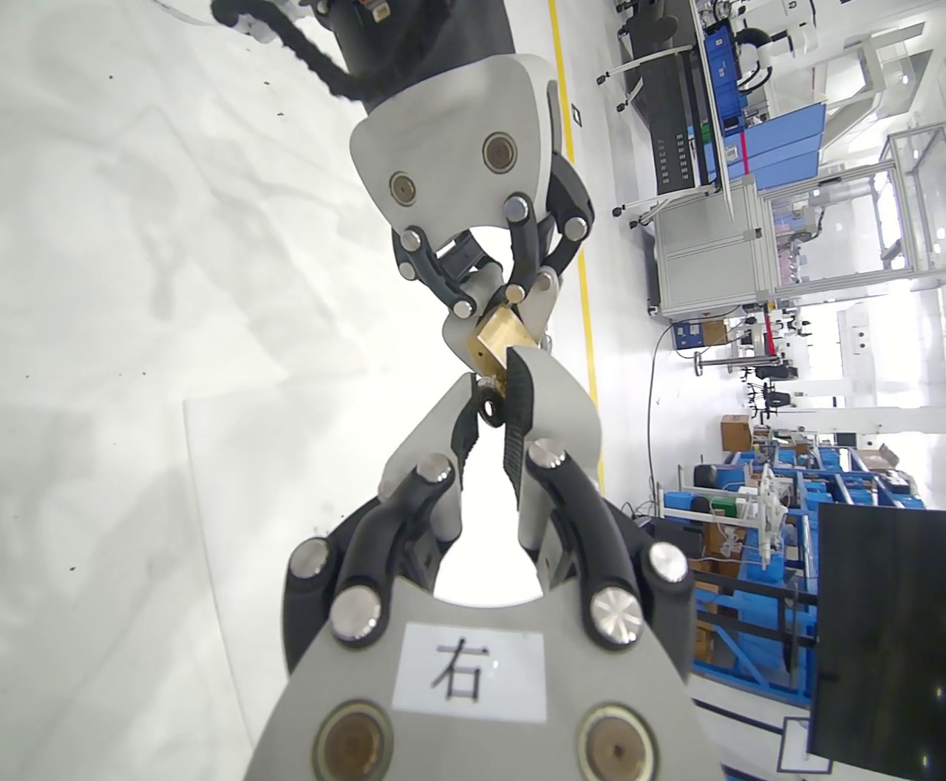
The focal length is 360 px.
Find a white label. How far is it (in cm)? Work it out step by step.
Pixel: (434, 663)
Edge pixels: (398, 667), (545, 679)
Apparent span = √((545 − 398)² + (679 − 667)²) = 147 px
True span ≈ 2.2 cm
Distance = focal length × true span ÷ apparent span = 360 × 2.2 ÷ 147 = 5.4 cm
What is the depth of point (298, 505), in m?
0.24
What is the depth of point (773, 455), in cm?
500.5
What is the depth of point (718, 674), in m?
2.23
